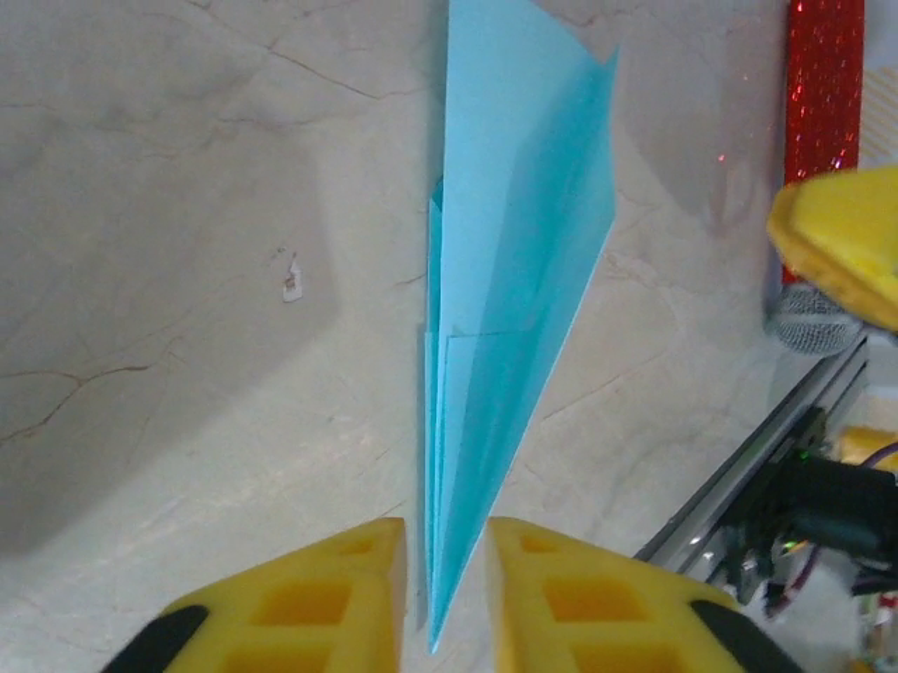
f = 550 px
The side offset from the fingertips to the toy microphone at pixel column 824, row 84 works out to 23.8 centimeters to the right.
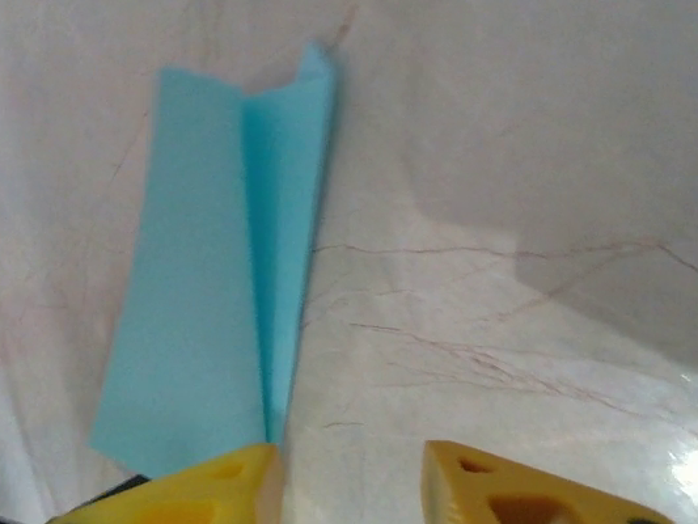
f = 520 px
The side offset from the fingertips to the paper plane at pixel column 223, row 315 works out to 4.2 centimeters to the left.
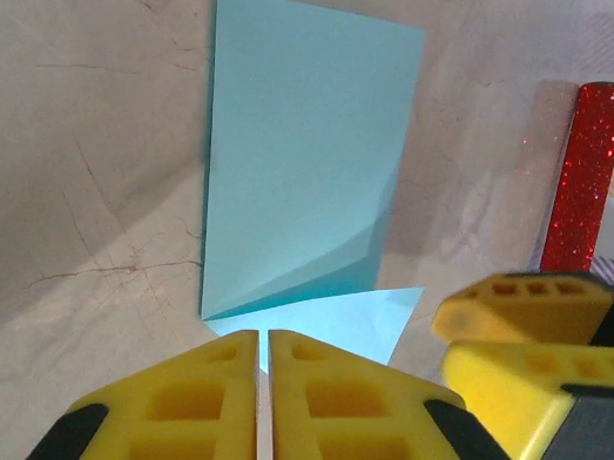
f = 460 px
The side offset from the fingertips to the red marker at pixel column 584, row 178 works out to 30.1 centimeters to the right.
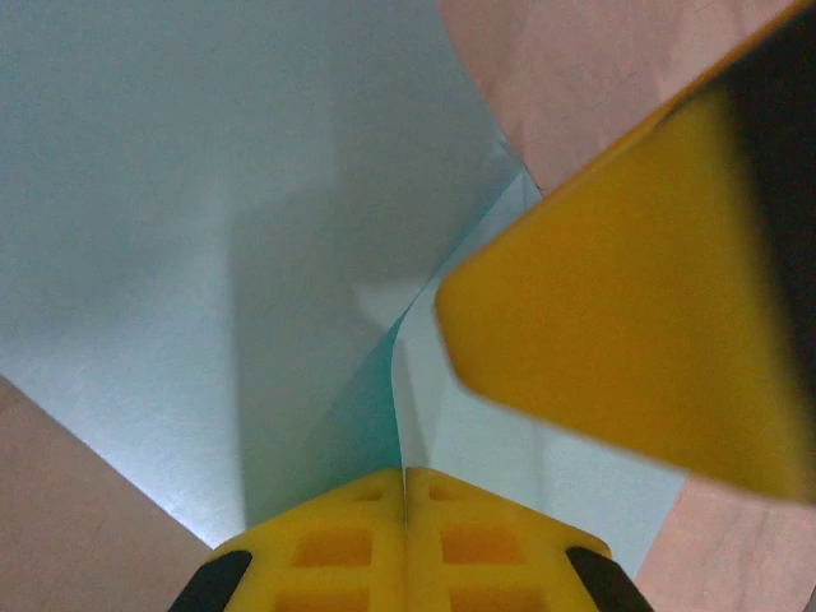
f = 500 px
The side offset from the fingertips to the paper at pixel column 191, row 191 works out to 3.4 centimeters to the left.
